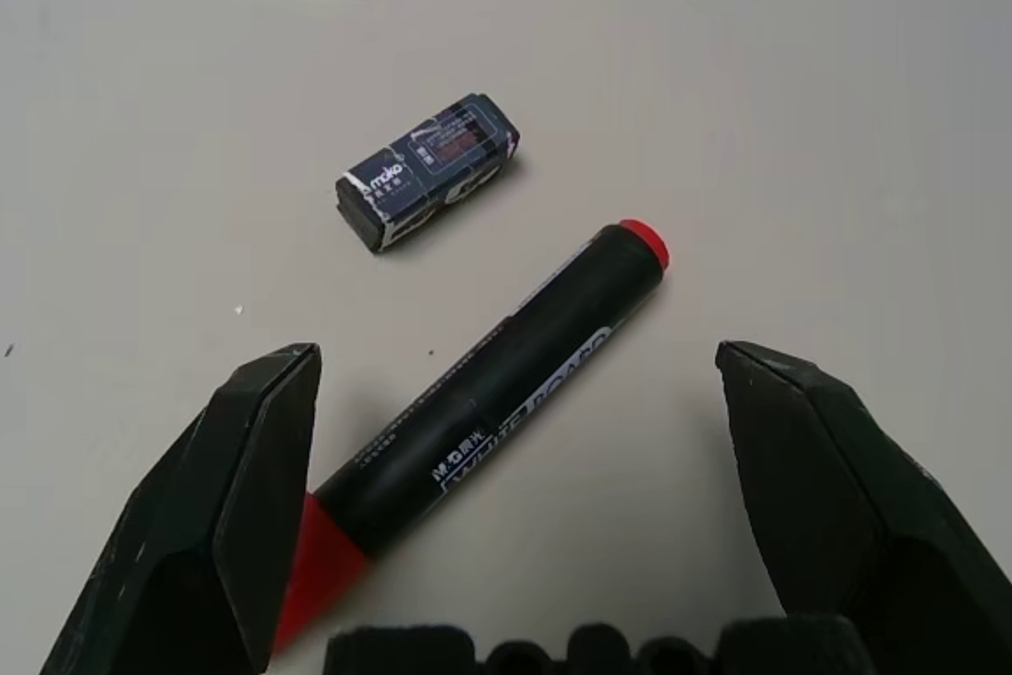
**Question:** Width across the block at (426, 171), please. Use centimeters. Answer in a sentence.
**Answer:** Edge to edge, the block at (426, 171) spans 1.9 cm.

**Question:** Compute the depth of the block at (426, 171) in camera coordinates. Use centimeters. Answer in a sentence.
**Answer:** Relative to the camera, the block at (426, 171) sits at a depth of 15.6 cm.

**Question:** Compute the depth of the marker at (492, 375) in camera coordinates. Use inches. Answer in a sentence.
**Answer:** From where the picture was taken, the marker at (492, 375) is about 5.6 in away.

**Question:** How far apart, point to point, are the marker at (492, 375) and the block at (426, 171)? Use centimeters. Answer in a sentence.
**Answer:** The distance from the marker at (492, 375) to the block at (426, 171) is 4.9 cm.

